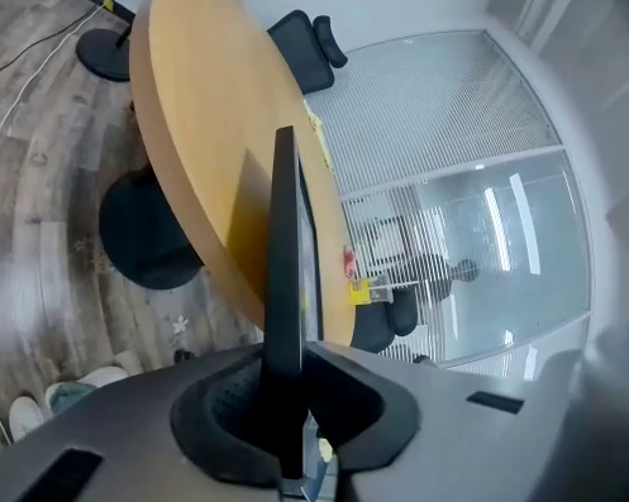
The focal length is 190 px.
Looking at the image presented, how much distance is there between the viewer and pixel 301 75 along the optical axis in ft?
3.06

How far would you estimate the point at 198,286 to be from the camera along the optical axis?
85.8 centimetres

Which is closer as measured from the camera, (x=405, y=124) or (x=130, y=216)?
(x=130, y=216)

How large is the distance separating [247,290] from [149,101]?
135 mm

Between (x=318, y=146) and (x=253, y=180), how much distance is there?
0.66m

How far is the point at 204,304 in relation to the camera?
87.0cm

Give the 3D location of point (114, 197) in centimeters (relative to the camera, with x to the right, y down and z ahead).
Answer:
(-75.0, -20.5, 48.0)

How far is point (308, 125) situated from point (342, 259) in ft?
1.56

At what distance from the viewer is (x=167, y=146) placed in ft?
0.25

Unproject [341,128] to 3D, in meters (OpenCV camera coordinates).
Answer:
(0.181, -0.760, 1.069)

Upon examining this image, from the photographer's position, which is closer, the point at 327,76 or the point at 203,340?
the point at 203,340

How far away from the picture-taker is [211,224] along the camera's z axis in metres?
0.10

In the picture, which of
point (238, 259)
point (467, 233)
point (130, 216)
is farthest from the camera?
point (467, 233)

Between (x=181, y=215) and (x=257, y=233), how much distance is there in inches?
2.28

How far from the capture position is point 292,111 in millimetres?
400

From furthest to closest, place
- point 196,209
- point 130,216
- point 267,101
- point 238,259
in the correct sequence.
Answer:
point 130,216 → point 267,101 → point 238,259 → point 196,209

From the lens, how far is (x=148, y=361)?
524mm

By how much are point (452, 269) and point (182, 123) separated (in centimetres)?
123.5

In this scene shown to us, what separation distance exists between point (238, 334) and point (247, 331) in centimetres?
8.9

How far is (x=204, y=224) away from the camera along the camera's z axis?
3.85 inches

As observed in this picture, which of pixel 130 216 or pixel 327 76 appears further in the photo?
pixel 327 76

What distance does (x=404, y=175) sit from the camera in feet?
3.25

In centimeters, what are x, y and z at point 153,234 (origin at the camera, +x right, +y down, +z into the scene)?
(-62.0, -6.4, 58.7)
